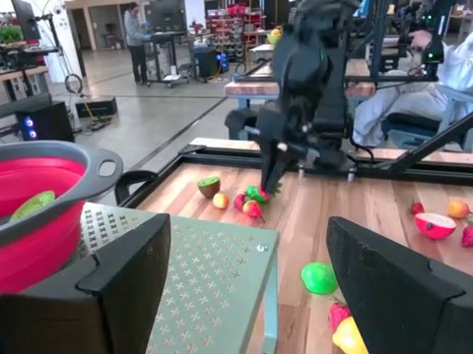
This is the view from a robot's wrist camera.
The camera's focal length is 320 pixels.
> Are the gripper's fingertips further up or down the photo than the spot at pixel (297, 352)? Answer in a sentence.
In the photo, the gripper's fingertips appear further up.
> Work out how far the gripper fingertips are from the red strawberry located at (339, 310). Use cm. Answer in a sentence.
The Euclidean distance from the gripper fingertips to the red strawberry located at (339, 310) is 31.8 cm.
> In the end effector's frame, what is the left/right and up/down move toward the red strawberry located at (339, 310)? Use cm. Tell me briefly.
You'd move 12.8 cm to the right and 21.3 cm down.
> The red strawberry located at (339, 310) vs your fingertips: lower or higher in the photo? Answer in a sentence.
In the photo, the red strawberry located at (339, 310) appears lower than the fingertips.
